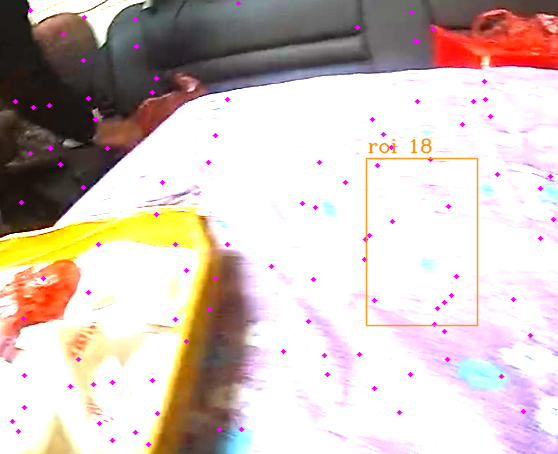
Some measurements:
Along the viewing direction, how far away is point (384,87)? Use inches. About 23.8 inches
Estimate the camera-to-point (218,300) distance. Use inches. About 12.2 inches
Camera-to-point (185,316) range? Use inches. About 9.7 inches
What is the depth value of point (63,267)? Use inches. About 12.7 inches
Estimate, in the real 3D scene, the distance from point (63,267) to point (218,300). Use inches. About 4.1 inches
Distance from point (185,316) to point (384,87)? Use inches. About 17.6 inches
